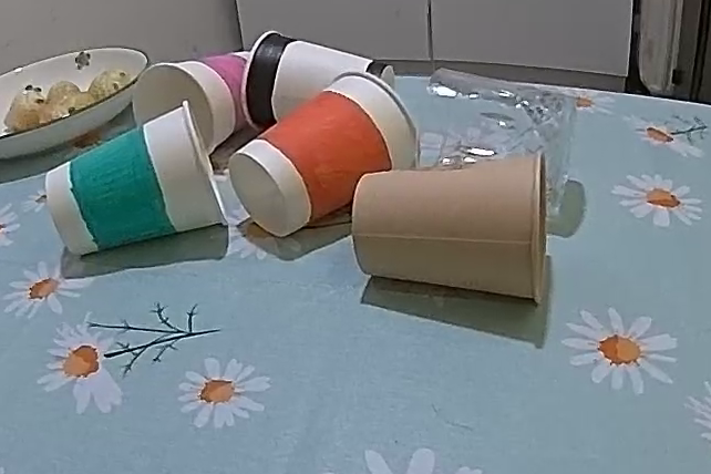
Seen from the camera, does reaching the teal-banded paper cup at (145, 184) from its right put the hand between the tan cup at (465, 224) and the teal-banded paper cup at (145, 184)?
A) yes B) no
A) yes
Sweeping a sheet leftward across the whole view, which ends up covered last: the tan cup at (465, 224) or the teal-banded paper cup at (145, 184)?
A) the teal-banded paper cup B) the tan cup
A) the teal-banded paper cup
